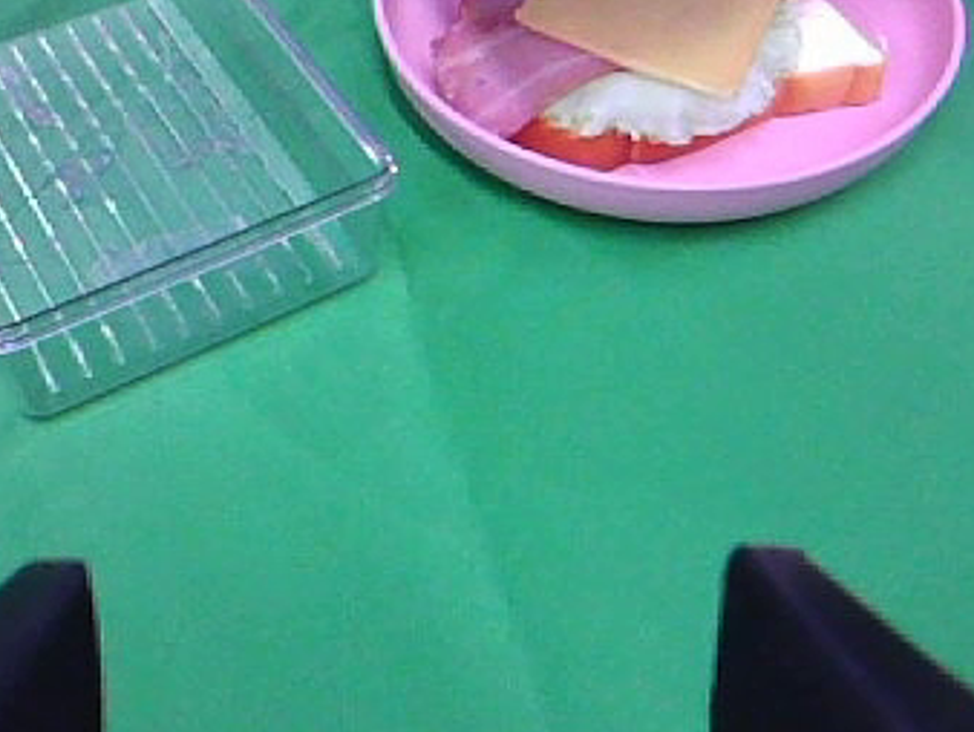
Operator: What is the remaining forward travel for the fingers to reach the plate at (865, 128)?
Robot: 38.0 cm.
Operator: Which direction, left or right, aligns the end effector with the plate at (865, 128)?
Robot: Right.
